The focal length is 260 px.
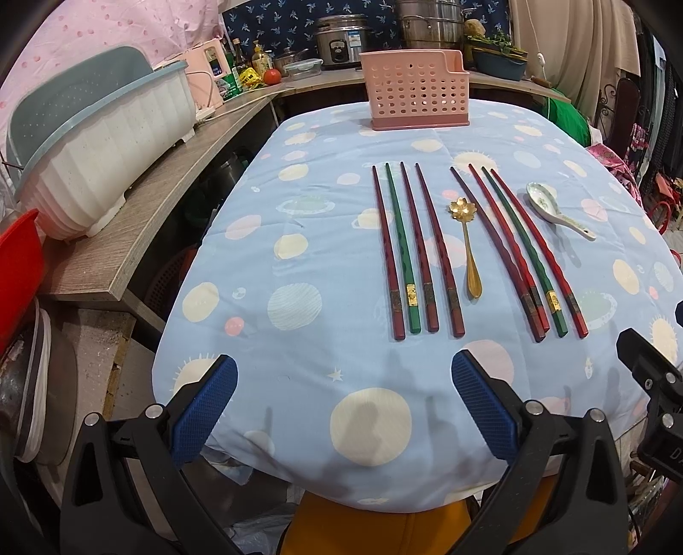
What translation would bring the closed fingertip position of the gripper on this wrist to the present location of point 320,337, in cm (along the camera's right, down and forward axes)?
(-1.6, 1.0, 6.2)

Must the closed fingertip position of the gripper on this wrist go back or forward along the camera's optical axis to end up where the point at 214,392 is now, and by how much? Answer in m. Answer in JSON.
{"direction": "back", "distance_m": 0.043}

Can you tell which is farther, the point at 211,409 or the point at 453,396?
the point at 453,396

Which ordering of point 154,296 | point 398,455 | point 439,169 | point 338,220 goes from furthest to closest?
point 154,296 → point 439,169 → point 338,220 → point 398,455

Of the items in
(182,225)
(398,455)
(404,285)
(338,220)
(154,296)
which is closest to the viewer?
(398,455)

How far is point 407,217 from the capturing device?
25.5 cm

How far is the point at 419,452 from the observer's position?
130 mm

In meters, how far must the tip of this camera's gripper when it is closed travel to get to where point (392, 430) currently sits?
0.070

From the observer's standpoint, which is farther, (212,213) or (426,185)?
(212,213)

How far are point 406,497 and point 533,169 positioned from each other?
40.1 cm

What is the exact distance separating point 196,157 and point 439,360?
0.417 metres

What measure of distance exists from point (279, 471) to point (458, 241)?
0.792 ft

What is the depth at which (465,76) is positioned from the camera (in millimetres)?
312

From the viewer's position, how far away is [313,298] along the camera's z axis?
21.5 cm

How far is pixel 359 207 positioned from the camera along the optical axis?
0.908ft

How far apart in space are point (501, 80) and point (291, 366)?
1.046 meters

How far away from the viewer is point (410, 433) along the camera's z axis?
0.455 ft

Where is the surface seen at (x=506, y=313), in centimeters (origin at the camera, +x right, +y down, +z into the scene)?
(12.7, 2.8, 17.2)

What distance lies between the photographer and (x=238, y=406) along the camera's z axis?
16.7 cm

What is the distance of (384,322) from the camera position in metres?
0.190

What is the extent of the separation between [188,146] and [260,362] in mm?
452

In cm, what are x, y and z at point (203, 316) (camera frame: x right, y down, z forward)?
(-13.2, 3.8, 22.4)

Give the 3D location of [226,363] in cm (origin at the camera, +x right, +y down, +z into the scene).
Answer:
(-5.0, 3.7, 10.1)

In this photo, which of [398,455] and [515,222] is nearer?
[398,455]

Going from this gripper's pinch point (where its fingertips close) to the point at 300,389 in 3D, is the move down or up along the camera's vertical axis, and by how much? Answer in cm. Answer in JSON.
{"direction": "down", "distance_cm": 4.3}

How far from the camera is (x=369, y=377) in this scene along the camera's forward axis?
167 mm
